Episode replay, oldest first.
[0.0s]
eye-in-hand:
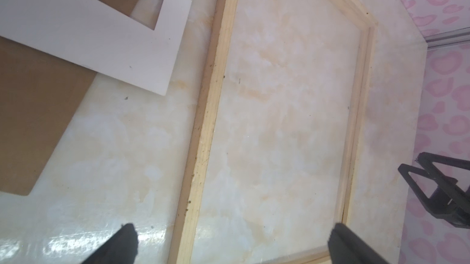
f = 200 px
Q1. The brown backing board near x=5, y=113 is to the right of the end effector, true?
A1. no

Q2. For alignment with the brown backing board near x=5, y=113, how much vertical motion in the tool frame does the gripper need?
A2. up: 3 cm

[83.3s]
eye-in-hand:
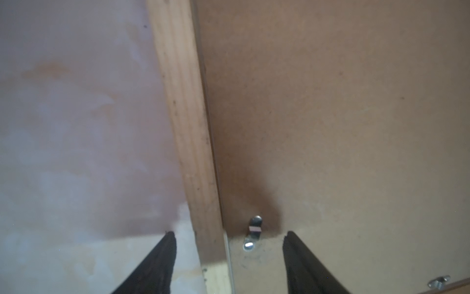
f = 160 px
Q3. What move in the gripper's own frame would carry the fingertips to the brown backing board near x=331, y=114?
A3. right: 6 cm, up: 6 cm, forward: 3 cm

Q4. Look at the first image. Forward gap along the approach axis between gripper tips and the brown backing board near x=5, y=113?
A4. around 6 cm

